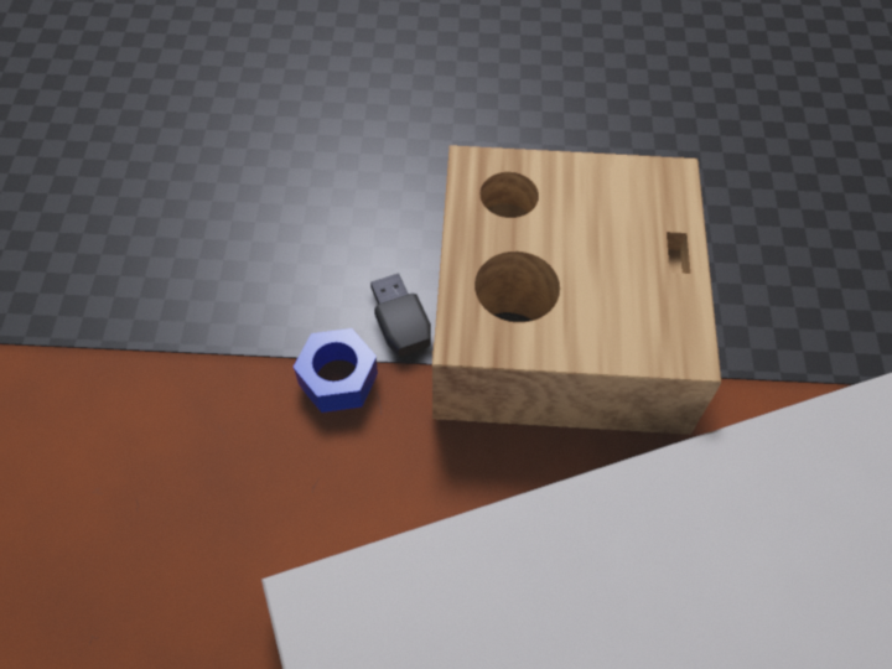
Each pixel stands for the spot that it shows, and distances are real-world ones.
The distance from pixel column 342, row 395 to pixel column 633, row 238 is 0.117m.
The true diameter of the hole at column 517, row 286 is 0.029m.
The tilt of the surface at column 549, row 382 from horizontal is 90 deg.
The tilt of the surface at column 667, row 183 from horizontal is 0 deg.
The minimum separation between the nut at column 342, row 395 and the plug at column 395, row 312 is 0.009m.
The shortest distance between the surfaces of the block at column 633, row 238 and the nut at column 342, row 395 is 0.021m.
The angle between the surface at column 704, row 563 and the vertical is 90 deg.
